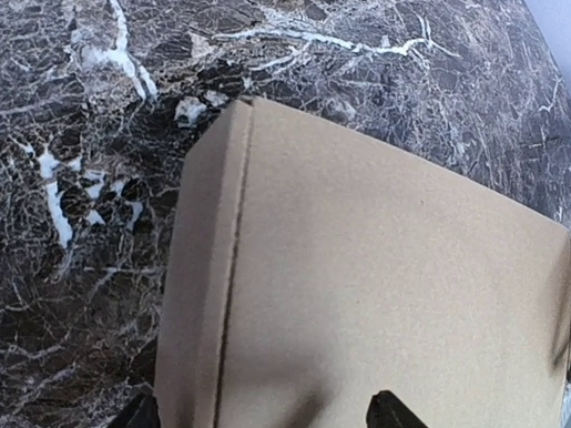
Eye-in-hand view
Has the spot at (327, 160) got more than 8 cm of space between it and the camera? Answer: yes
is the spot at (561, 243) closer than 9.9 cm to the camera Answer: no
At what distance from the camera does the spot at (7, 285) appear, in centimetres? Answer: In camera coordinates, the spot at (7, 285) has a depth of 11.4 cm.
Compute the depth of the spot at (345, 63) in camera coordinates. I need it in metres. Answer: The spot at (345, 63) appears at a camera distance of 0.216 m.
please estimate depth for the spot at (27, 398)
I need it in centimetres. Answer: From the viewpoint of this photo, the spot at (27, 398) is 11.0 cm away.
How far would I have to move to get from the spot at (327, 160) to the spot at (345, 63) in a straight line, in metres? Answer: A straight line from the spot at (327, 160) to the spot at (345, 63) would be 0.124 m long.
